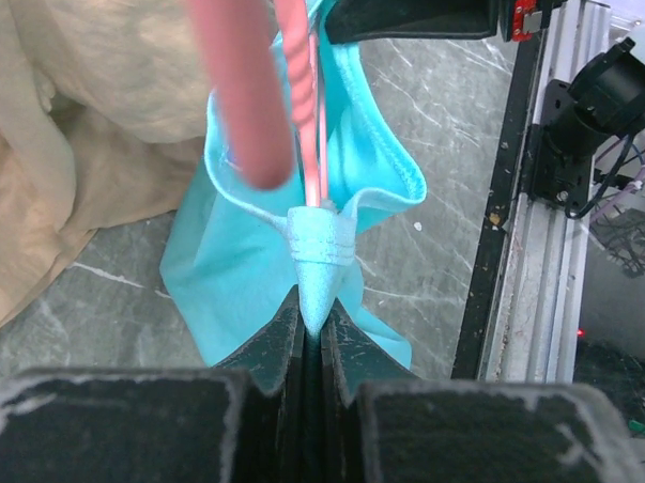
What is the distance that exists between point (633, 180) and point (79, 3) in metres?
0.641

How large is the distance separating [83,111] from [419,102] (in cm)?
40.7

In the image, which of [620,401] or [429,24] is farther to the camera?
[620,401]

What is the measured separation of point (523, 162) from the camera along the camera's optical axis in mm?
538

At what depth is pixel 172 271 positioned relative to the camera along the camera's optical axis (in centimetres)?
41.5

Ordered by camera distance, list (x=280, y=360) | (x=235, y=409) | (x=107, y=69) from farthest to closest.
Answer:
(x=107, y=69), (x=280, y=360), (x=235, y=409)

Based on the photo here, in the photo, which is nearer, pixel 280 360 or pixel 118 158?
pixel 280 360

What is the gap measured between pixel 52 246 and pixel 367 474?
488mm

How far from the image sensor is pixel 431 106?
0.557 metres

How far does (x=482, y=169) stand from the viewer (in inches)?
20.69

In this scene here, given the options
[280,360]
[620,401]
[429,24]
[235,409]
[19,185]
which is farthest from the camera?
[620,401]

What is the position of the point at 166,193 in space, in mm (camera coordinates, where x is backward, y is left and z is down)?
(-471, 177, -54)

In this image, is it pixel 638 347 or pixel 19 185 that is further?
pixel 638 347

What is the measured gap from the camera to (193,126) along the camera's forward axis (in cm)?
29.7

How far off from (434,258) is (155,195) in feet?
1.057

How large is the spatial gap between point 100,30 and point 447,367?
1.331 feet

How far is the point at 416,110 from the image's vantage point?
55.2cm

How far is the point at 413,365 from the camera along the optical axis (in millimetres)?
427

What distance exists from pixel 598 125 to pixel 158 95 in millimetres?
461

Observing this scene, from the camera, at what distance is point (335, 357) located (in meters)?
0.087

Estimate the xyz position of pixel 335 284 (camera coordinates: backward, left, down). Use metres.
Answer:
(-0.112, -0.003, 0.012)

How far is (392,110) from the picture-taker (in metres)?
0.548

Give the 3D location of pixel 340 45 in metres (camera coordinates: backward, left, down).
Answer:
(-0.204, -0.009, -0.095)
